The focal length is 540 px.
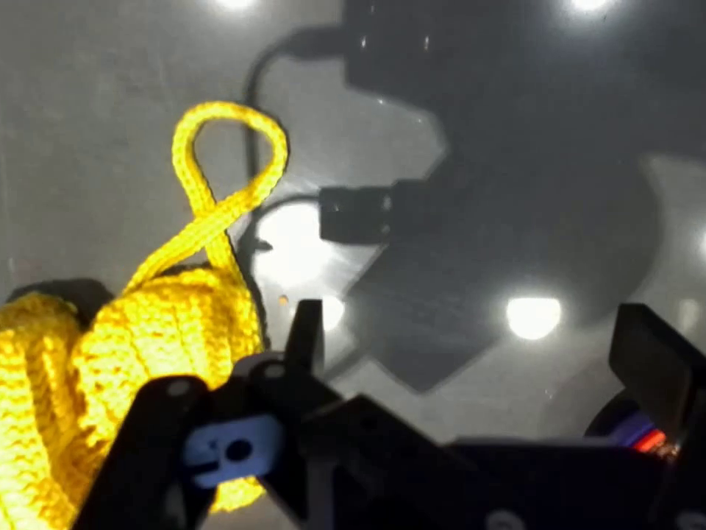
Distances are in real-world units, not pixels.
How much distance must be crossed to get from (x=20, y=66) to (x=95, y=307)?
0.14m

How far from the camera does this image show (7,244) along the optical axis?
316 millimetres

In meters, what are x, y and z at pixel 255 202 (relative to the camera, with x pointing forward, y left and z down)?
(0.301, 0.054, -0.034)

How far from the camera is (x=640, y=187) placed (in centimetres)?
31.0

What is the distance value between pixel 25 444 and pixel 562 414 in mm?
291

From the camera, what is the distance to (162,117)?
0.30 m

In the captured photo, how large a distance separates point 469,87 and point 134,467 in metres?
0.27

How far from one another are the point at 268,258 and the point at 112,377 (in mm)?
103

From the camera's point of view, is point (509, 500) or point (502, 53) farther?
point (502, 53)

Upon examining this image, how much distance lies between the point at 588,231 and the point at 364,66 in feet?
0.53

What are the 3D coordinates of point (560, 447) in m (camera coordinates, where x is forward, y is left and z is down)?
(0.095, -0.037, 0.033)

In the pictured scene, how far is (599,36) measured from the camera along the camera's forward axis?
296 millimetres

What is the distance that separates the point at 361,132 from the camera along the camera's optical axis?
30.5 centimetres

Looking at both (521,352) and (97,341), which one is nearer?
(97,341)

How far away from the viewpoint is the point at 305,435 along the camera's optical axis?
95mm

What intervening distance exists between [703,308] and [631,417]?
0.08 meters

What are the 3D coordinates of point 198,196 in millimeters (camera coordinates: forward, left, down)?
(303, 86, -38)

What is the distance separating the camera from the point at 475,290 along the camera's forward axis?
0.32 m

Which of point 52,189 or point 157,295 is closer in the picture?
point 157,295

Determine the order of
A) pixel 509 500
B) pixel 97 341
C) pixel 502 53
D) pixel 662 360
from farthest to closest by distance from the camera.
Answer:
pixel 502 53, pixel 97 341, pixel 662 360, pixel 509 500

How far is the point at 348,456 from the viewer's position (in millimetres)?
86

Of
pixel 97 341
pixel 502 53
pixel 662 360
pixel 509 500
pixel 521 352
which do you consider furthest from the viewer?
pixel 521 352

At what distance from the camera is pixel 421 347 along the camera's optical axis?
32.8 centimetres
